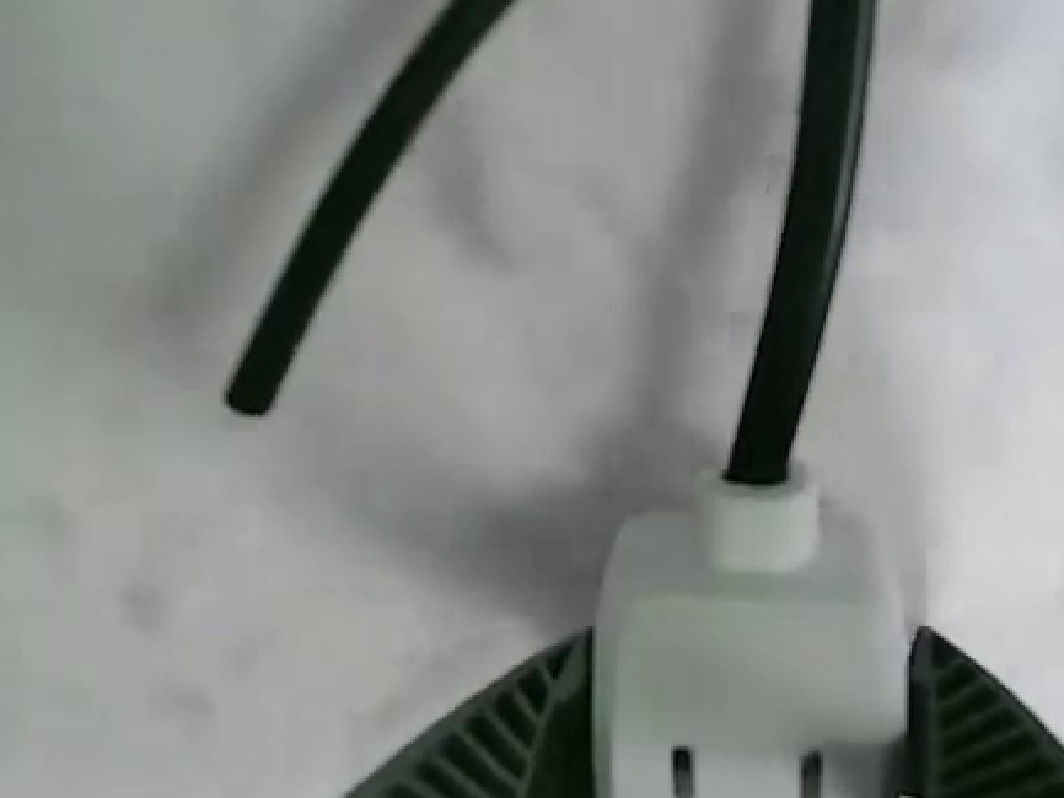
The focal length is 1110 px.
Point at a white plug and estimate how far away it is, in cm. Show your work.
Pixel: (753, 634)
Edges: (595, 726), (905, 726)
Apparent span = 905 - 595 = 310 px
Real span ≈ 2.8 cm
Distance = focal length * real span / apparent span = 1110 * 2.8 / 310 = 10.0 cm
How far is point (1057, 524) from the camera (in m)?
0.128
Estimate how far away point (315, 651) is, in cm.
14.3
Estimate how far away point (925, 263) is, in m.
0.116
